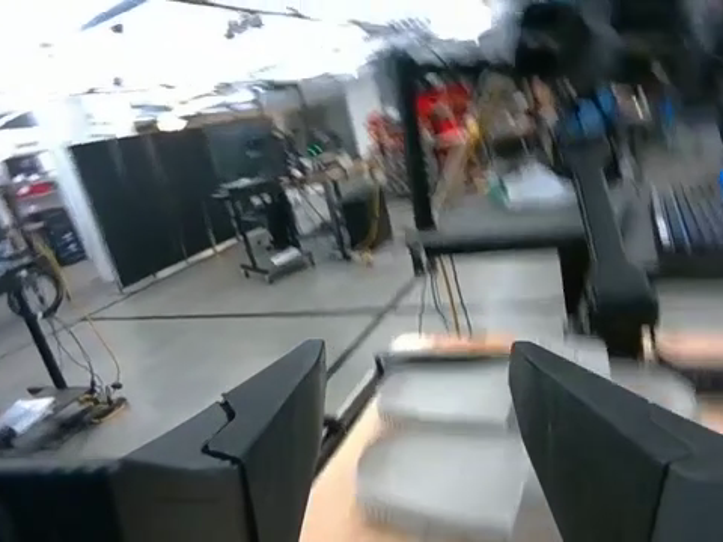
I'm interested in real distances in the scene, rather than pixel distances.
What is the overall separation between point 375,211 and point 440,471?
4.49 metres

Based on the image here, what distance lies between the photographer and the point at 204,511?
0.156 ft

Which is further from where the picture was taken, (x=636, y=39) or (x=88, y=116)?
(x=88, y=116)

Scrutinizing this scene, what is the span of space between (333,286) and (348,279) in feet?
0.52

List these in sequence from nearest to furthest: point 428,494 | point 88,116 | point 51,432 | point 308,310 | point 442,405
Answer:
point 428,494 → point 442,405 → point 51,432 → point 308,310 → point 88,116

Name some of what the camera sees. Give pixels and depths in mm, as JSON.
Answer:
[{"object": "grey slides", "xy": [439, 437], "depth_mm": 385}]

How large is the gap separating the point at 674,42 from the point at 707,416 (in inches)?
17.64

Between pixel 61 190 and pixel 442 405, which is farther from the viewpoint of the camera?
pixel 61 190

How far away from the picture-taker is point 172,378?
10.195 ft

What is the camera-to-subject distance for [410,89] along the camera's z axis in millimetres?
1068

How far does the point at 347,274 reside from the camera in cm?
431.2

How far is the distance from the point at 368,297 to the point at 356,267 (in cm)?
82.0

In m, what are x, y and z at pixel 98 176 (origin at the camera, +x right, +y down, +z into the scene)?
(-2.664, -0.955, 5.006)

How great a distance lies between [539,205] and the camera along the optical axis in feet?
3.61

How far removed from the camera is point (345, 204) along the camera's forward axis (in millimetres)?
4713

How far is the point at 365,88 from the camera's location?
5.21 m

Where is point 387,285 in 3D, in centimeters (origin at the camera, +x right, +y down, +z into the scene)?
(20.9, 11.2, 382.0)

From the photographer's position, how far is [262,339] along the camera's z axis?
338.2 centimetres
